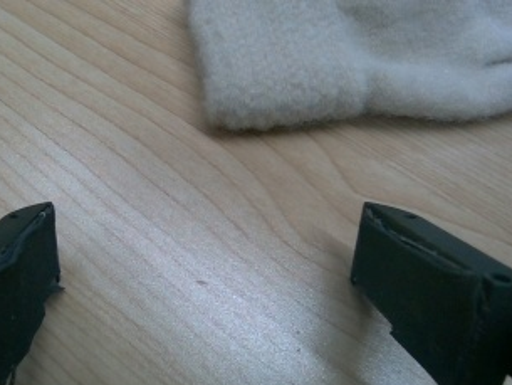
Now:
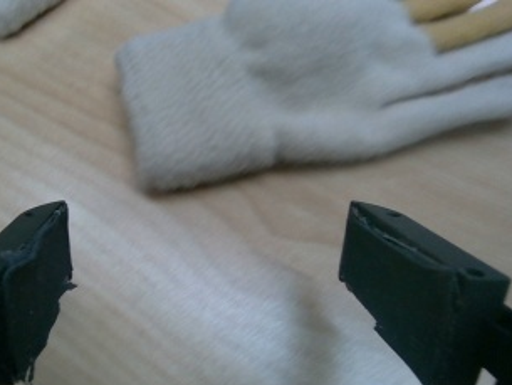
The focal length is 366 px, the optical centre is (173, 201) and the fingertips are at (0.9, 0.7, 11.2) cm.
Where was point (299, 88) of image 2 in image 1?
[396, 32]
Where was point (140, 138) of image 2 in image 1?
[211, 67]
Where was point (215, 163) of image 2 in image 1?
[298, 104]
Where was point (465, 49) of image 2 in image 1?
out of view
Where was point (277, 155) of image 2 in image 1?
[367, 103]
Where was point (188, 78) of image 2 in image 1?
[271, 5]
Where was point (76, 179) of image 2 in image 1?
[131, 108]
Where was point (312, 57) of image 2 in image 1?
[413, 0]
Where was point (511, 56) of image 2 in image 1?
out of view
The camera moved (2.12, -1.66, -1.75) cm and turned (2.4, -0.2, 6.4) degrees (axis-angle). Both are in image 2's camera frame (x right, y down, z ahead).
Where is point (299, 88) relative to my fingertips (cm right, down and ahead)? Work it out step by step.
Match in image 1: (396, 32)
Lens distortion: small
Corrected for the turn = (396, 32) rotated by (-2.4, 0.2, -6.4) degrees = (374, 27)
Disparity in x = 374 − 299 = 75 px
Pixels from centre = 374 − 173 = 201 px
Depth = (focal length × move right − pixels from centre × move ahead) / disparity = (366 × 2.12 − 201 × (-1.75)) / 75 = (775.92 − (-351.75)) / 75 = 1127.67 / 75 = 15.0 cm
Right of the camera = (x − centre x) × depth / focal length = (299 − 173) × 15.0 / 366 = 5.2 cm
Down from the camera = (y − centre y) × depth / focal length = (88 − 201) × 15.0 / 366 = -4.6 cm
Offset = (right, down, depth) − fingertips = (5.2, -4.6, 15.0) − (0.9, 0.7, 11.2) = (4.3, -5.3, 3.8) cm
Would the fingertips close on that exact spot? no
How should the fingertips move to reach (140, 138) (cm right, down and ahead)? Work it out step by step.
Match in image 1: (211, 67)
Lens distortion: small
Corrected for the turn = (211, 67) rotated by (-2.4, 0.2, -6.4) degrees = (198, 81)
Disparity in x = 198 − 140 = 58 px
Pixels from centre = 198 − 173 = 25 px
Depth = (focal length × move right − pixels from centre × move ahead) / disparity = (366 × 2.12 − 25 × (-1.75)) / 58 = (775.92 − (-43.75)) / 58 = 819.67 / 58 = 14.1 cm
Right of the camera = (x − centre x) × depth / focal length = (140 − 173) × 14.1 / 366 = -1.3 cm
Down from the camera = (y − centre y) × depth / focal length = (138 − 201) × 14.1 / 366 = -2.4 cm
Offset = (right, down, depth) − fingertips = (-1.3, -2.4, 14.1) − (0.9, 0.7, 11.2) = (-2.2, -3.1, 2.9) cm
Would the fingertips close on that exact spot? no
